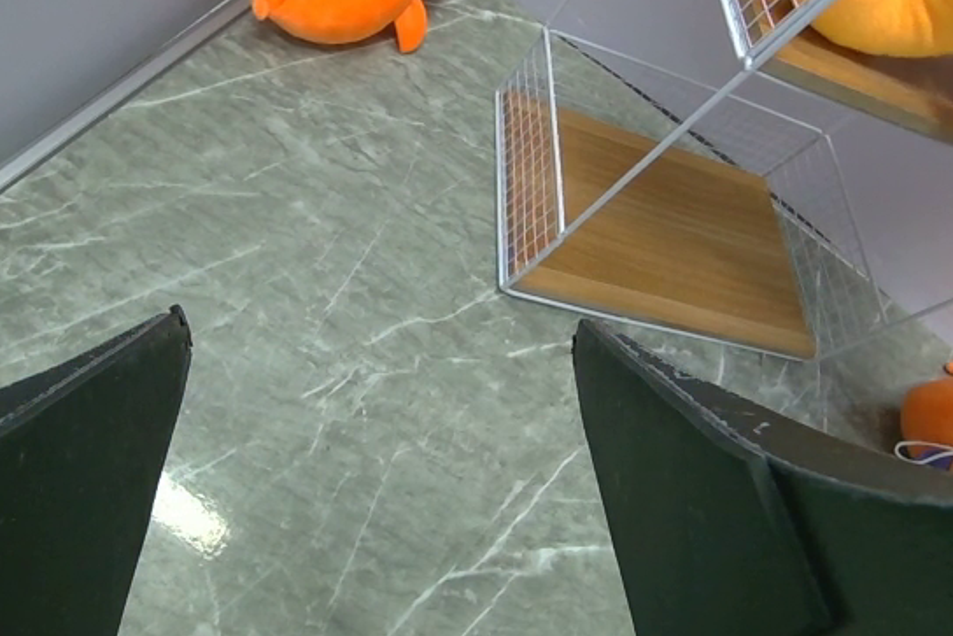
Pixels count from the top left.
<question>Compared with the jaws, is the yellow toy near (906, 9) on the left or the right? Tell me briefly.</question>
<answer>For the yellow toy near (906, 9), it's right.</answer>
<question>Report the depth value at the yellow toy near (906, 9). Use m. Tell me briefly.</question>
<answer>Roughly 0.302 m.</answer>
